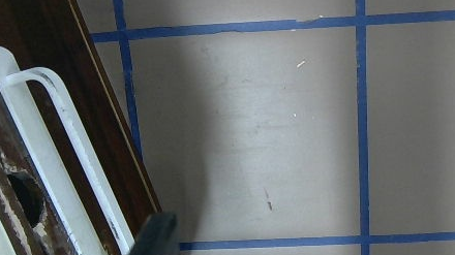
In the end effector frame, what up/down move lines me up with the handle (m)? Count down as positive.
-0.019

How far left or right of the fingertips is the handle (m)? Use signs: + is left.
0.202

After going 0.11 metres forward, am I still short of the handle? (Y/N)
Y.

